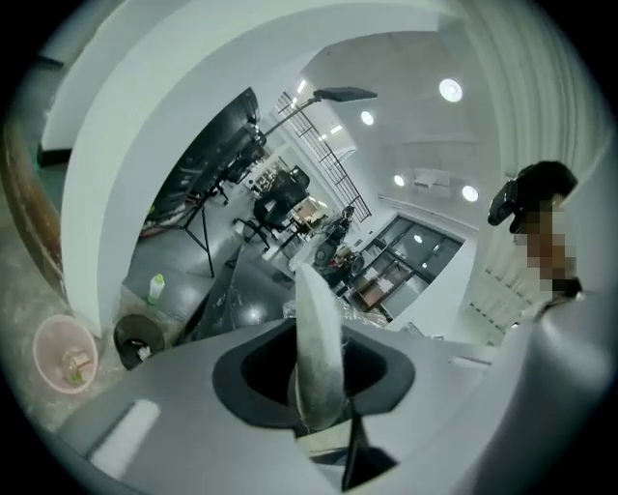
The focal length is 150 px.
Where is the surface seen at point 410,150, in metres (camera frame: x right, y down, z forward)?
(3.553, -3.414, 3.890)

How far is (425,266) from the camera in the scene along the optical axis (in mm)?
4256

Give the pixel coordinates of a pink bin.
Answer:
(66, 352)

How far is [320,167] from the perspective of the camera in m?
5.30

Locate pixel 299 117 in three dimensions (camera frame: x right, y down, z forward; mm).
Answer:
(-342, -4902, 4365)

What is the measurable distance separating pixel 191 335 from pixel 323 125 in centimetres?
708.0

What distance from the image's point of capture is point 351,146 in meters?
5.58

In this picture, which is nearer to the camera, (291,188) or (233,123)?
(233,123)

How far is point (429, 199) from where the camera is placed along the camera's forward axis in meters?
4.58

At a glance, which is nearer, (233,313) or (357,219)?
(233,313)

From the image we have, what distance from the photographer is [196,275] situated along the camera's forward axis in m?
0.83

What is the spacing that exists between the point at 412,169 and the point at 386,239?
301.6 cm

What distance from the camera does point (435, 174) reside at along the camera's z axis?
3591mm

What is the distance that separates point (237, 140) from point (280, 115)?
4697mm

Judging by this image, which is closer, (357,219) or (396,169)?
(396,169)

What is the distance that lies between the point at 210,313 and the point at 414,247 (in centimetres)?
629.8

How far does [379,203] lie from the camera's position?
22.829ft

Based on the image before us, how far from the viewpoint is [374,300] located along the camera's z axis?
4.78m
